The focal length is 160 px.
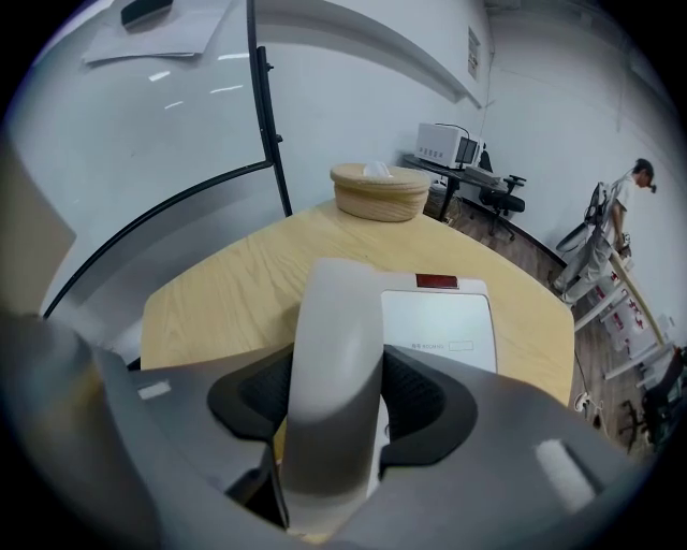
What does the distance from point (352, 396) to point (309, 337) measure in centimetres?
3.8

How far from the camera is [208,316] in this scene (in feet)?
0.63

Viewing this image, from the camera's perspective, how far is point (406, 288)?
0.13 metres

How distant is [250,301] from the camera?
8.22 inches

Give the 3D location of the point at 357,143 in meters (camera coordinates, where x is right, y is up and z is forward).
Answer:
(0.084, 0.764, 0.820)

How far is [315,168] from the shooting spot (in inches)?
30.07

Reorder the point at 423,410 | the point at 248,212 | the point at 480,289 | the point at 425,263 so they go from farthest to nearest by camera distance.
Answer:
1. the point at 248,212
2. the point at 425,263
3. the point at 480,289
4. the point at 423,410

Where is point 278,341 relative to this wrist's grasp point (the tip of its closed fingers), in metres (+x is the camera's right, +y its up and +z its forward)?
(-0.069, -0.027, 0.066)

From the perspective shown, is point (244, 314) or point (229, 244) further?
point (229, 244)

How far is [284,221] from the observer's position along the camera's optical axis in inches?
13.57

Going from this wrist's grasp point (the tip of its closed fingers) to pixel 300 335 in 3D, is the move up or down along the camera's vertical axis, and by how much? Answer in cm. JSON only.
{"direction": "up", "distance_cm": 2.0}

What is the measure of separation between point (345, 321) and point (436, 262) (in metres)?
0.22

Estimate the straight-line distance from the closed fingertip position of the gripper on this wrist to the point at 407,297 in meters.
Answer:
0.07

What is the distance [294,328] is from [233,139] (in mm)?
463

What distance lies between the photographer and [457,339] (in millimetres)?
104

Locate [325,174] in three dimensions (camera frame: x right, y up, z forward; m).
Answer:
(-0.101, 0.541, 0.824)

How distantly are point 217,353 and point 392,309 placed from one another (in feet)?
0.69

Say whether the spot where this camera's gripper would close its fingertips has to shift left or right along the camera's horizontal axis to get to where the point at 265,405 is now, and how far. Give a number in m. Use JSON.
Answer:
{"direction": "left", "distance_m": 0.028}

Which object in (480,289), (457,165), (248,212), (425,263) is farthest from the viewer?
(457,165)

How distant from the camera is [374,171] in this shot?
30.8cm

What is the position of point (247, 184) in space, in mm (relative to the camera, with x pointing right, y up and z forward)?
(-433, 393, 617)

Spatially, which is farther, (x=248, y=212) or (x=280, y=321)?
(x=248, y=212)

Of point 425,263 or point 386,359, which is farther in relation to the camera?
point 425,263

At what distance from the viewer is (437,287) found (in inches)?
5.04

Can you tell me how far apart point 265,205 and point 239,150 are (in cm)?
43.0

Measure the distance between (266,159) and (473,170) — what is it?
3.738 ft

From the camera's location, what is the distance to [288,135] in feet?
1.92
